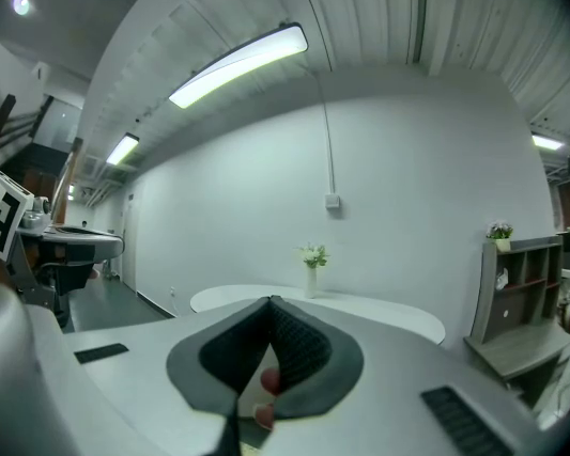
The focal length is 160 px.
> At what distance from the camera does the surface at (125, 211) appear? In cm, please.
234.3 cm.
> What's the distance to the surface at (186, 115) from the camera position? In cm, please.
143.7 cm.
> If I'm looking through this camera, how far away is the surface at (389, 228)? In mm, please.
842 mm.
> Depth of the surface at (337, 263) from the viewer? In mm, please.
944 mm.
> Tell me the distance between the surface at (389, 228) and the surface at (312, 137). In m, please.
0.776 m.
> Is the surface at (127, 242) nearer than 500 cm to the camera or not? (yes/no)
Yes.
